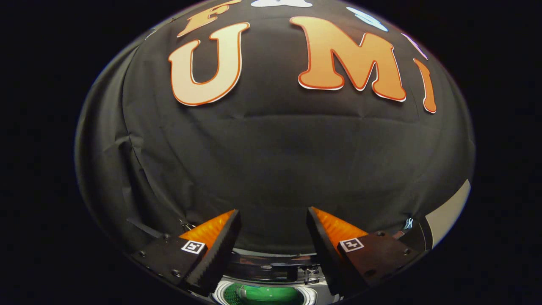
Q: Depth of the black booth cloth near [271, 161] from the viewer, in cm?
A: About 39.9 cm
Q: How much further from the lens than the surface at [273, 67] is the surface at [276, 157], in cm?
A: About 12.2 cm
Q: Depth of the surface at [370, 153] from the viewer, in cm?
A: About 35.2 cm
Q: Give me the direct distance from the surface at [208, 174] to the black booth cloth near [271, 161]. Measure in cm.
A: About 24.5 cm
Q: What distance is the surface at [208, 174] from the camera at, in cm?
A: About 46.3 cm
